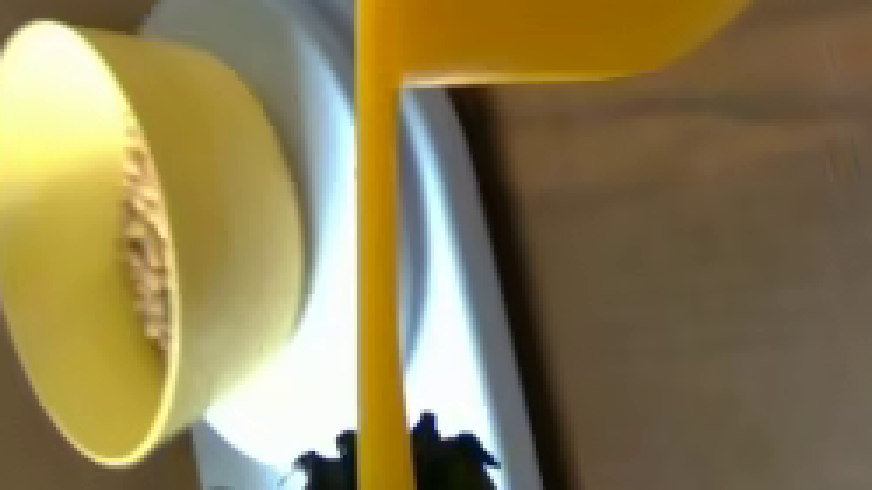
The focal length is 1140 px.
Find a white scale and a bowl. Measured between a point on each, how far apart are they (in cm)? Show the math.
White scale: at (260, 12), depth ≈ 30.1 cm
Bowl: at (131, 89), depth ≈ 26.7 cm
Offset in the image plane ≈ 3.5 cm
Depth offset = 30.1 - 26.7 = 3.4 cm
Straight-line distance = sqrt(offset in the image plane^2 + depth offset^2) = sqrt(3.5^2 + 3.4^2) = 4.9 cm
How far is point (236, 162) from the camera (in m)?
0.278
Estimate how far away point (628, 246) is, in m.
0.262
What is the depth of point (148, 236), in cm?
33.7
